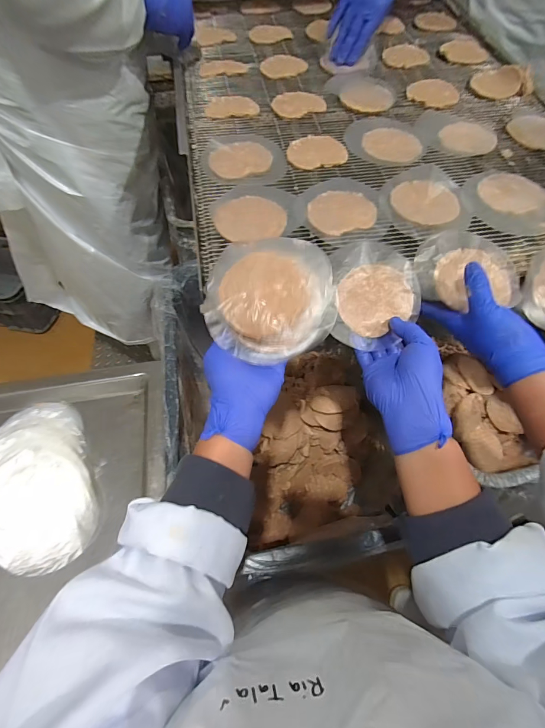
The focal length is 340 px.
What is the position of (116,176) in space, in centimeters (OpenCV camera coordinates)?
(-30.4, -36.3, 65.2)

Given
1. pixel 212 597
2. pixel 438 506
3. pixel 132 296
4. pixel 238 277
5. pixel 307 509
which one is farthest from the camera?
pixel 132 296

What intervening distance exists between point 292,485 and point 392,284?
40.9 centimetres

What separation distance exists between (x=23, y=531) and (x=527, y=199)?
0.773 m

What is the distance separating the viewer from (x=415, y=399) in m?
0.303

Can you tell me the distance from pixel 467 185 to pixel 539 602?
473 millimetres

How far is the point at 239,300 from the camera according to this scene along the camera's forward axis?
0.335 m

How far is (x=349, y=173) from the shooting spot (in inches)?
18.78

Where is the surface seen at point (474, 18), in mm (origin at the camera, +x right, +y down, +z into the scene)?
(416, -711, 692)

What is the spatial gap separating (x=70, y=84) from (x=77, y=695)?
2.489 ft

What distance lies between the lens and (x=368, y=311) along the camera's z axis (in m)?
0.371

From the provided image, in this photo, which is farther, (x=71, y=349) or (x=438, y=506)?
(x=71, y=349)

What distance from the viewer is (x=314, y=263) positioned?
1.152 ft

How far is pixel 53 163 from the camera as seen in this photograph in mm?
594

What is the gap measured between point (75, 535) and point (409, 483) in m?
0.402

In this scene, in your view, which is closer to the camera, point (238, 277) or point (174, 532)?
point (174, 532)

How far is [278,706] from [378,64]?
2.876 feet

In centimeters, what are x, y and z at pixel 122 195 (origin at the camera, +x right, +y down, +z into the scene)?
(-30.2, -33.9, 67.4)

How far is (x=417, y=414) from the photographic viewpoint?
0.301m

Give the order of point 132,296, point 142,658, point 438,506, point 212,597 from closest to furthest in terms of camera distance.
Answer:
point 142,658 < point 212,597 < point 438,506 < point 132,296

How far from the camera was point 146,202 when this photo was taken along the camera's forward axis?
746mm

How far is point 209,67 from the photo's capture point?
0.603 m

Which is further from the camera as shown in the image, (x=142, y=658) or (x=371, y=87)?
(x=371, y=87)
